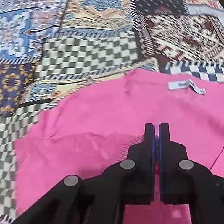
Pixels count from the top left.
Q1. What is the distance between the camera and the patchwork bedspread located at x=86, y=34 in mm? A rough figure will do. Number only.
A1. 356

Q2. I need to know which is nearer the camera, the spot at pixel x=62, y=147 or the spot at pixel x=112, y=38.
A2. spot at pixel x=62, y=147

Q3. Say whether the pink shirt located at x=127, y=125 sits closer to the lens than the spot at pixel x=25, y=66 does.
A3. yes

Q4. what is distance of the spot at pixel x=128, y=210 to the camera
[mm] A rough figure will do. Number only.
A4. 172

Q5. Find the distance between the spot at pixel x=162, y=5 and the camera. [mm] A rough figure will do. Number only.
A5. 401

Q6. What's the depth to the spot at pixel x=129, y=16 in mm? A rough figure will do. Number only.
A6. 380

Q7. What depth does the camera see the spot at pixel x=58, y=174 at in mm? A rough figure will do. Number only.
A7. 193

